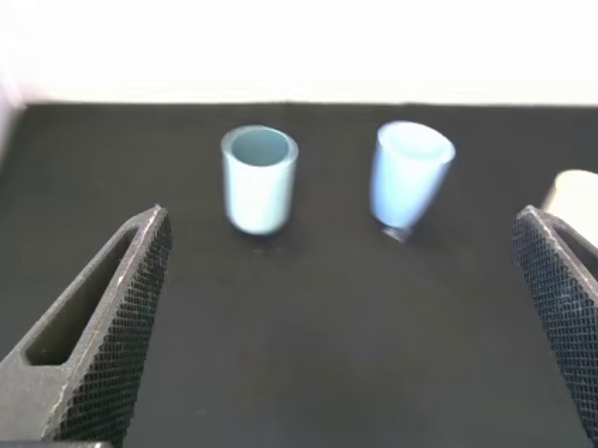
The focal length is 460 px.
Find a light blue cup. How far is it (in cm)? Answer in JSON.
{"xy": [416, 164], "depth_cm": 46.3}
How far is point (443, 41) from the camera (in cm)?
67.7
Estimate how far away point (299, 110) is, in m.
0.70
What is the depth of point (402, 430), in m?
0.38
